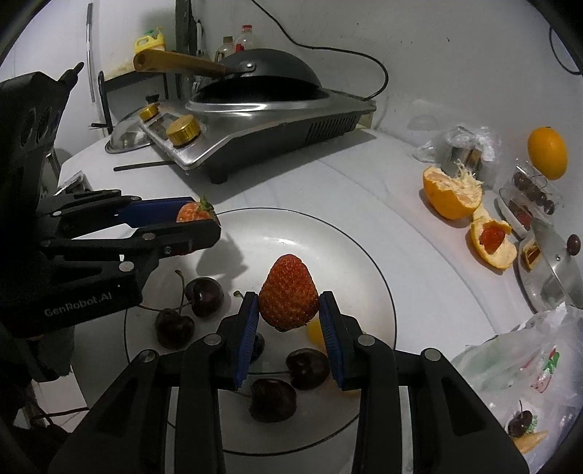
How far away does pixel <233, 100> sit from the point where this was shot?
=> It's roughly 0.284 m from the lens.
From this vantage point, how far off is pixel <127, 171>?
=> It's roughly 0.318 m from the lens.
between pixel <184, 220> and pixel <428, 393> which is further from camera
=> Pixel <184, 220> is more distant.
